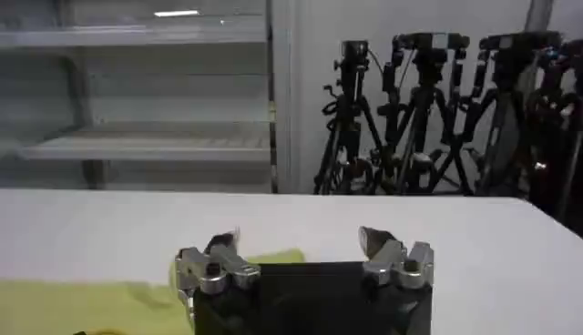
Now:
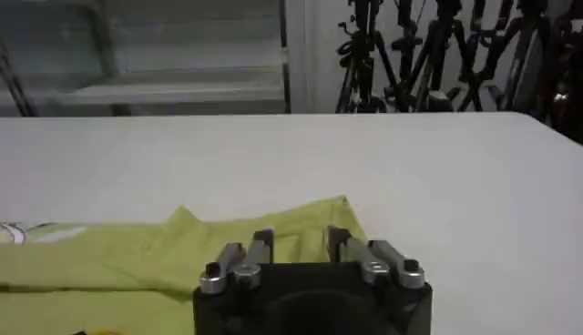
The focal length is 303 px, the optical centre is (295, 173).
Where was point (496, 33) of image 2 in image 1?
[472, 100]
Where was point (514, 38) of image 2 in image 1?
[490, 107]
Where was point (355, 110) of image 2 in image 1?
[341, 172]
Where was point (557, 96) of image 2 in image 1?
[537, 164]
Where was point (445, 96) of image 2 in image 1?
[429, 158]
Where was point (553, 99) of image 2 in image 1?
[533, 168]
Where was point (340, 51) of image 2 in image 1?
[325, 110]
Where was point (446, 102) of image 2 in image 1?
[430, 163]
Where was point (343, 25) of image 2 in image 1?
[329, 87]
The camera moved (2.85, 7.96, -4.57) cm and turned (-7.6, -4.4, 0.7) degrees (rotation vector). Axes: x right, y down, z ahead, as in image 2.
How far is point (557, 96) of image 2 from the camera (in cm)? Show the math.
Same point in image 1: (537, 164)
Lens distortion: small
Corrected for the turn = (537, 164) rotated by (7.6, 4.4, -0.7) degrees = (581, 118)
Parallax in x = 581 - 557 = 24 px
Pixels from centre = 581 - 295 = 286 px
Depth = (focal length × move right - pixels from centre × move ahead) / parallax = (303 × 2.85 - 286 × (-4.57)) / 24 = (863.55 - (-1307.02)) / 24 = 2170.57 / 24 = 90.4 cm
